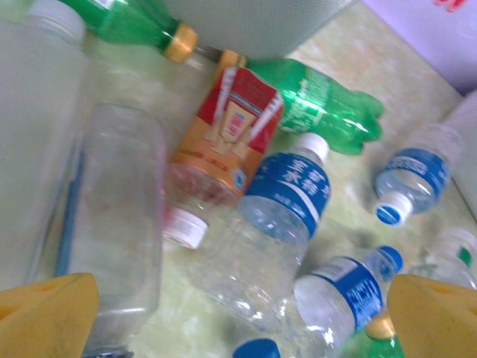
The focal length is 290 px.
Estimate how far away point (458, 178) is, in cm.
43.6
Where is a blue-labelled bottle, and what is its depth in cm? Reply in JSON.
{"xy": [410, 186], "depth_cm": 30.1}
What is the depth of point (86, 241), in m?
0.15
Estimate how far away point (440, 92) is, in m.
0.49
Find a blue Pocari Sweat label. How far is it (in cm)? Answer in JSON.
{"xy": [288, 179], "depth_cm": 21.3}
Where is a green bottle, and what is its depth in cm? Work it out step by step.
Pixel: (341, 115)
Opposite edges: (284, 130), (313, 69)
Span in pixels = sqrt((313 - 284)^2 + (130 - 69)^2) = 68 px
Real span: about 5.8 cm
Depth = focal length * real span / span in pixels = 290 * 5.8 / 68 = 24.7 cm
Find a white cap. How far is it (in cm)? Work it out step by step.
Pixel: (393, 209)
Opposite edges: (381, 221), (405, 195)
Span in pixels = sqrt((405 - 381)^2 + (221 - 195)^2) = 35 px
Real span: about 3.6 cm
Depth = focal length * real span / span in pixels = 290 * 3.6 / 35 = 29.8 cm
